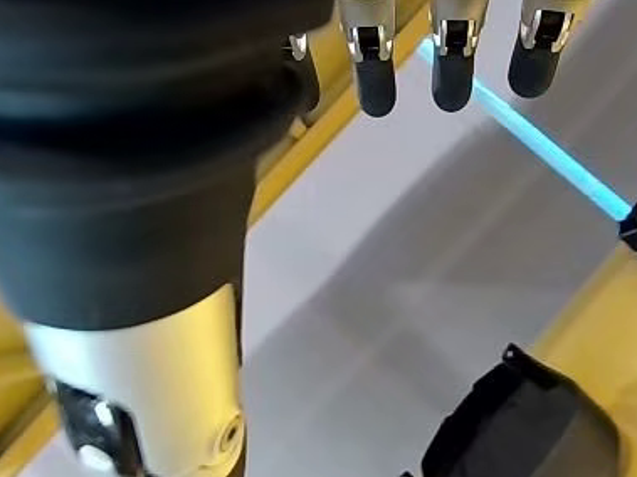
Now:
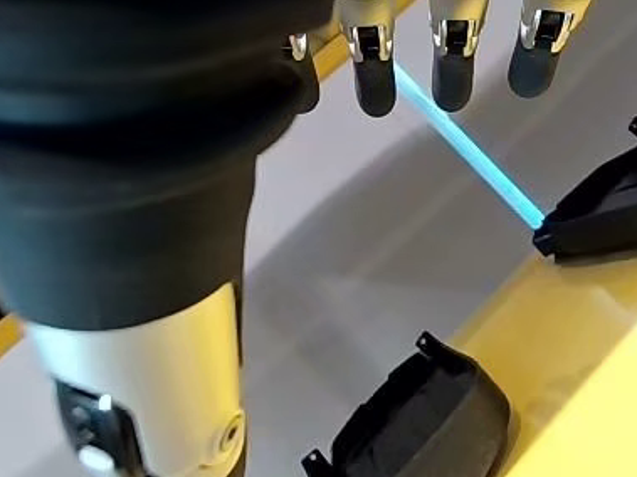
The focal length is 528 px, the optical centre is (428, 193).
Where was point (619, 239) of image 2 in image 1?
out of view
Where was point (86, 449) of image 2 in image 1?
on the gripper
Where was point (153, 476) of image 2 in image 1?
on the gripper
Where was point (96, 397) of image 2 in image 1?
on the gripper
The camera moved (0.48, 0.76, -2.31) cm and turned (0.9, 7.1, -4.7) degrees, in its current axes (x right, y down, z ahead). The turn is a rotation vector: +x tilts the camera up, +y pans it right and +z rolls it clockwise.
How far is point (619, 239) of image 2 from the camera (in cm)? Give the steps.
In image 1: out of view, so can't triangulate
Estimated depth ≈ 32.4 cm
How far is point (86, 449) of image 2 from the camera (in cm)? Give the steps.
In image 1: it moves with the camera, so can't triangulate
Estimated depth ≈ 7.1 cm
